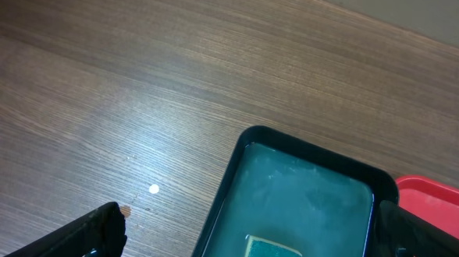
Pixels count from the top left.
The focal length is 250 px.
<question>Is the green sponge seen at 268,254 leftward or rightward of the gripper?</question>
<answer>right</answer>
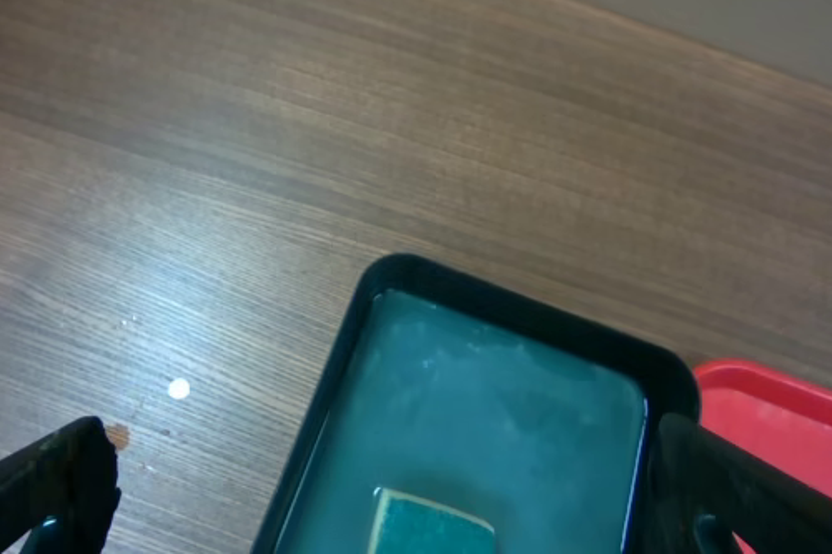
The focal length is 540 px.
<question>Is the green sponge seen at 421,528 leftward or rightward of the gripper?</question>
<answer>right</answer>
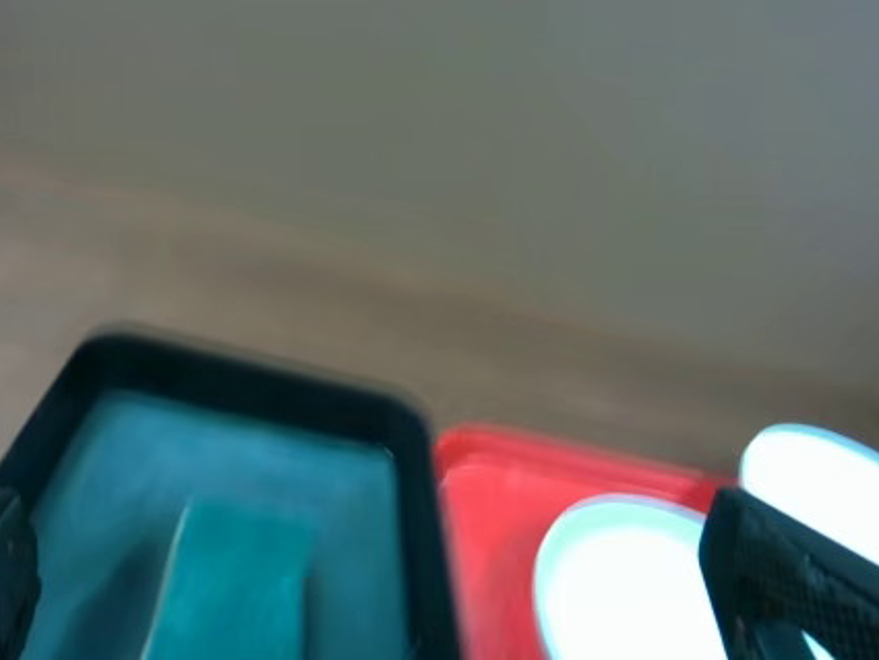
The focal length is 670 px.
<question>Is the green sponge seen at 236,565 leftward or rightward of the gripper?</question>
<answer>left</answer>
